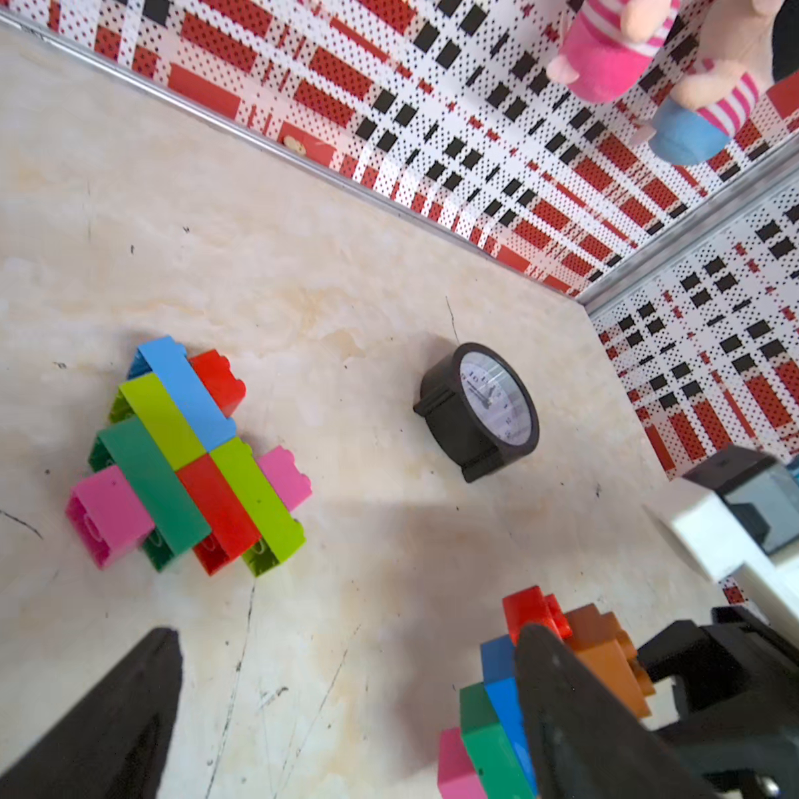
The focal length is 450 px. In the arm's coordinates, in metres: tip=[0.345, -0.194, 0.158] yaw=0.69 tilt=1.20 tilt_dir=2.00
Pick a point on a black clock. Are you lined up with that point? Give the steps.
Black clock: at (474, 406)
Going straight down, the gripper lands at: (160, 707)
Error right in the image ≈ 0.202 m
Error up in the image ≈ 0.205 m
Image right, in the arm's axes = (cos(yaw), sin(yaw)) = (cos(0.69), sin(0.69)) = (0.771, 0.637)
Image up, in the arm's axes = (-sin(yaw), cos(yaw)) = (-0.637, 0.771)
Move = error right × image right + error up × image up = 0.202 × (0.771, 0.637) + 0.205 × (-0.637, 0.771) = (0.025, 0.287) m
Goal = tip + move = (0.345, -0.194) + (0.025, 0.287) = (0.370, 0.093) m
Distance to move = √(0.025² + 0.287²) = 0.288 m
Lined up (within 0.02 m)? 0.288 ≥ 0.02, so no
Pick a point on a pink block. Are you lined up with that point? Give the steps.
Pink block: at (106, 511)
Going straight down, the gripper lands at: (160, 707)
Error right in the image ≈ -0.046 m
Error up in the image ≈ 0.060 m
Image right, in the arm's axes = (cos(yaw), sin(yaw)) = (cos(0.69), sin(0.69)) = (0.771, 0.637)
Image up, in the arm's axes = (-sin(yaw), cos(yaw)) = (-0.637, 0.771)
Move = error right × image right + error up × image up = -0.046 × (0.771, 0.637) + 0.060 × (-0.637, 0.771) = (-0.074, 0.017) m
Goal = tip + move = (0.345, -0.194) + (-0.074, 0.017) = (0.271, -0.177) m
Distance to move = √((-0.074)² + 0.017²) = 0.076 m
Lined up (within 0.02 m)? 0.076 ≥ 0.02, so no
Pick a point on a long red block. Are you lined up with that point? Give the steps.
Long red block: at (212, 367)
Going straight down, the gripper lands at: (160, 707)
Error right in the image ≈ -0.017 m (as if seen from straight overhead; perspective puts the point's pixel right of the landing spot)
Error up in the image ≈ 0.146 m
Image right, in the arm's axes = (cos(yaw), sin(yaw)) = (cos(0.69), sin(0.69)) = (0.771, 0.637)
Image up, in the arm's axes = (-sin(yaw), cos(yaw)) = (-0.637, 0.771)
Move = error right × image right + error up × image up = -0.017 × (0.771, 0.637) + 0.146 × (-0.637, 0.771) = (-0.106, 0.102) m
Goal = tip + move = (0.345, -0.194) + (-0.106, 0.102) = (0.239, -0.092) m
Distance to move = √((-0.106)² + 0.102²) = 0.147 m
Lined up (within 0.02 m)? 0.147 ≥ 0.02, so no
